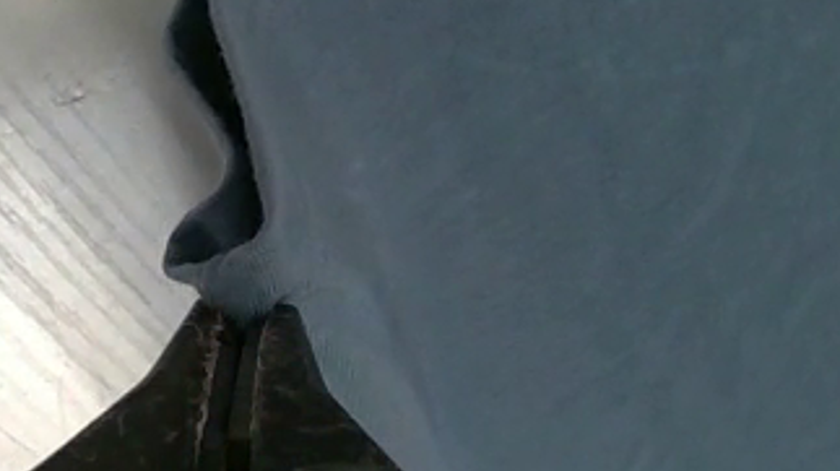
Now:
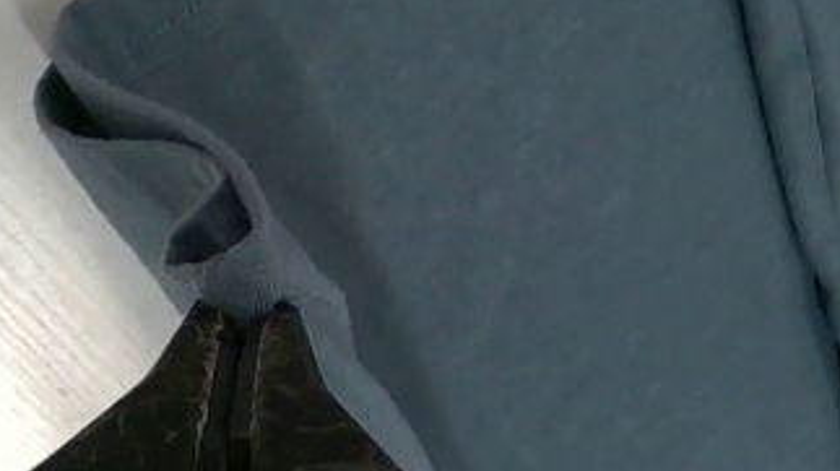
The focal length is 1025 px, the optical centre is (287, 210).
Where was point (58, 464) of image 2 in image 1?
on the gripper
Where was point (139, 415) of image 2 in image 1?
on the gripper
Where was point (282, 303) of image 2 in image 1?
on the gripper
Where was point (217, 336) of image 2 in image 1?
on the gripper
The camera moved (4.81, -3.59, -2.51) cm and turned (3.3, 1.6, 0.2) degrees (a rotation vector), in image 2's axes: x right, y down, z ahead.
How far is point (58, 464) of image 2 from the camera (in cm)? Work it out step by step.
Match in image 1: it moves with the camera, so can't triangulate
Depth ≈ 8.8 cm
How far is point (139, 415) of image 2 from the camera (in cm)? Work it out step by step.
Match in image 1: it moves with the camera, so can't triangulate
Depth ≈ 9.9 cm
